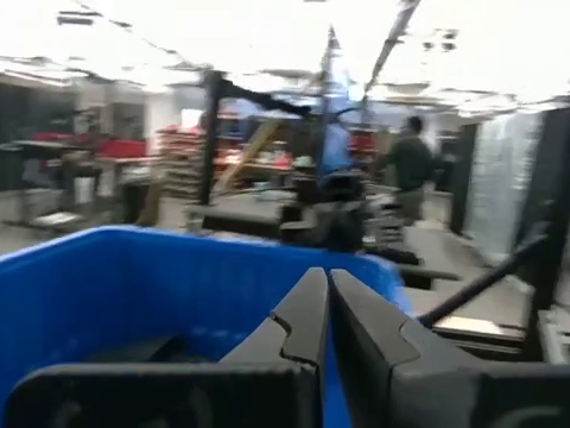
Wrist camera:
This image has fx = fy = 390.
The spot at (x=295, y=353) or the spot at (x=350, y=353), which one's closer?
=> spot at (x=295, y=353)
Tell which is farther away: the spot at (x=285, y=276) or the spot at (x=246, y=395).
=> spot at (x=285, y=276)
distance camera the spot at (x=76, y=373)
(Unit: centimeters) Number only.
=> 3
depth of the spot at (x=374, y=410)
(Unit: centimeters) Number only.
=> 7
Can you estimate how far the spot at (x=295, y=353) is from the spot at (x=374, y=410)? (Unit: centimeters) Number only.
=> 2
